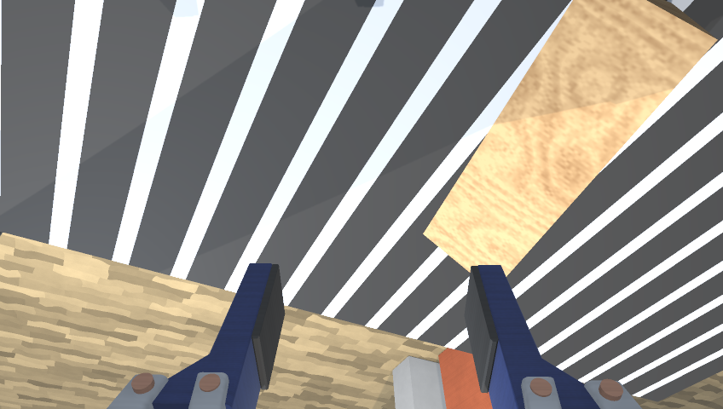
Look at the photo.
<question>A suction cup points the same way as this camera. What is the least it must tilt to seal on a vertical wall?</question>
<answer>Approx. 46°.</answer>
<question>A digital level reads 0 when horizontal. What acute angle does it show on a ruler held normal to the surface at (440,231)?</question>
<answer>Approx. 50°.</answer>
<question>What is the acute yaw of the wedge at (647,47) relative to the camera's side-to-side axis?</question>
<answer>Approx. 71°.</answer>
